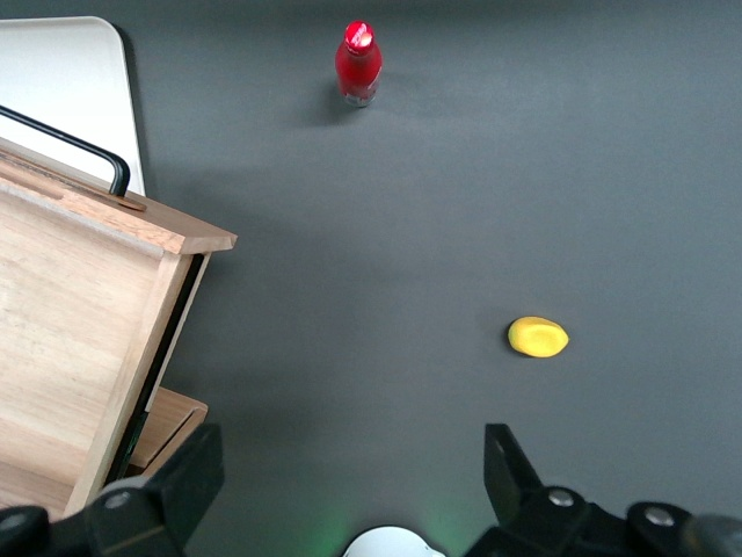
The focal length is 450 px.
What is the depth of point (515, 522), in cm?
9.0
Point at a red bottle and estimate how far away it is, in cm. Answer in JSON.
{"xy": [359, 60], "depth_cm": 45.6}
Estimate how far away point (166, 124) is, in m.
0.601
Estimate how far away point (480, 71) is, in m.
0.611
